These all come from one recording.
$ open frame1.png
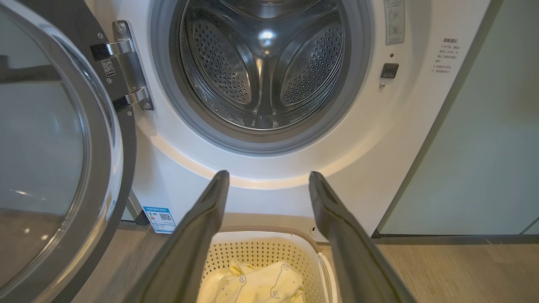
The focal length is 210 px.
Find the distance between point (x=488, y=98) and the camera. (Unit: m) About 0.303 m.
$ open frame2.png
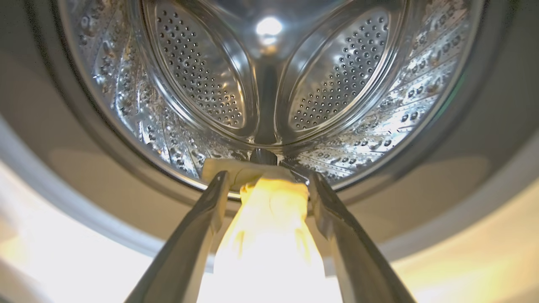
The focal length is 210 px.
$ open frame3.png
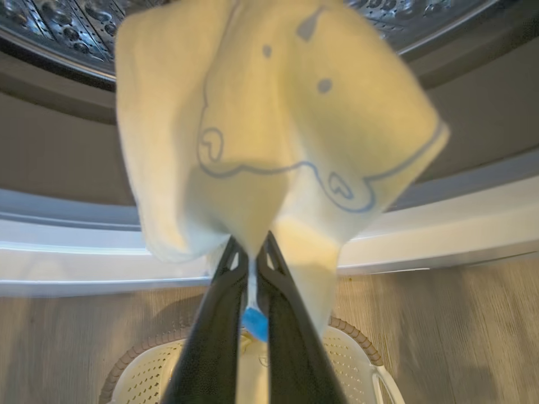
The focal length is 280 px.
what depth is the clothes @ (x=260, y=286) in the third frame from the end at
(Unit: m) About 0.375 m.
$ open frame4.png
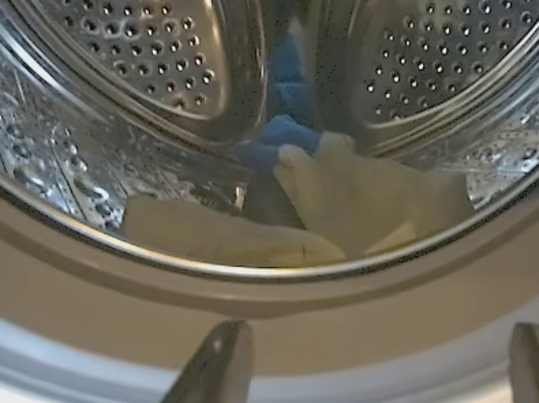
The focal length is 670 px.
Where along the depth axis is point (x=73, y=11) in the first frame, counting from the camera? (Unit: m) About 0.213 m.
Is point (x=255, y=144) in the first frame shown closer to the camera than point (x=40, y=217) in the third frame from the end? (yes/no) No.
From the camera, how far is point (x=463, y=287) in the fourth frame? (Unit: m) About 0.231 m.
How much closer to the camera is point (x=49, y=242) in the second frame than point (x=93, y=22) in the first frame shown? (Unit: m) 0.054 m.
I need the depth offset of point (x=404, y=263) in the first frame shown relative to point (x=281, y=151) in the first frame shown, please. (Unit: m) About 0.135 m.
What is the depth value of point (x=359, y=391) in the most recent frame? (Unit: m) About 0.242 m.
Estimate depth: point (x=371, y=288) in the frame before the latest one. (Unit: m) About 0.467 m.
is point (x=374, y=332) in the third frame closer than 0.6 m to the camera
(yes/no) Yes.
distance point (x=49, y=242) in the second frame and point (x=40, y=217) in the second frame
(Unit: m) About 0.034 m.
